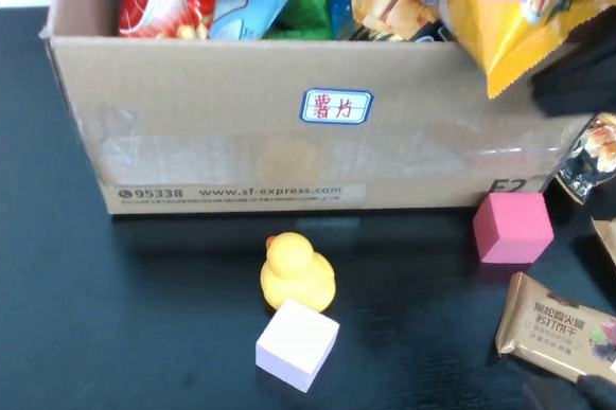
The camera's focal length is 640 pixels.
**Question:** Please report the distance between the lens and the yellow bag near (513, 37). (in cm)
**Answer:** The depth is 29 cm.

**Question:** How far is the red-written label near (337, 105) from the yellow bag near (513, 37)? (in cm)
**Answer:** approx 11 cm

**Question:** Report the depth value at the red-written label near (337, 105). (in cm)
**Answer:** The camera is 36 cm from the red-written label near (337, 105).

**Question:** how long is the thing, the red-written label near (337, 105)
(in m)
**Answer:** Probably 0.04 m.

